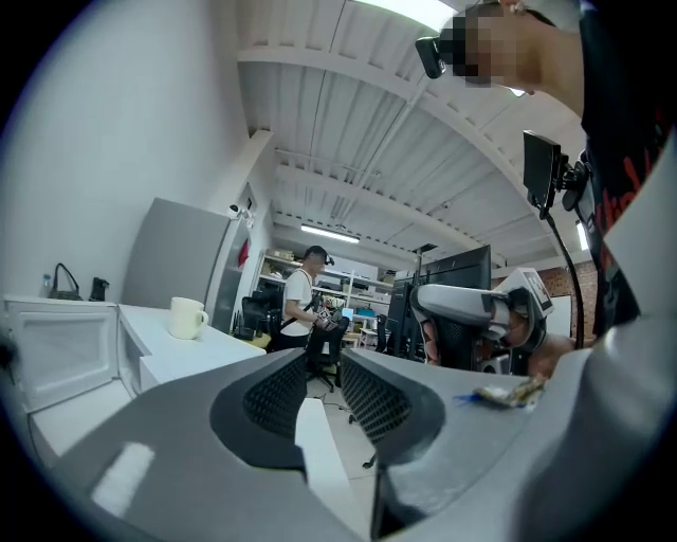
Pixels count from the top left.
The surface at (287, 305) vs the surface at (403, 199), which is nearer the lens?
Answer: the surface at (287, 305)
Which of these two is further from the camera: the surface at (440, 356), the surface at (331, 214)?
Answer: the surface at (331, 214)
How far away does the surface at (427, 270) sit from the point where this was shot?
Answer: 1.36m
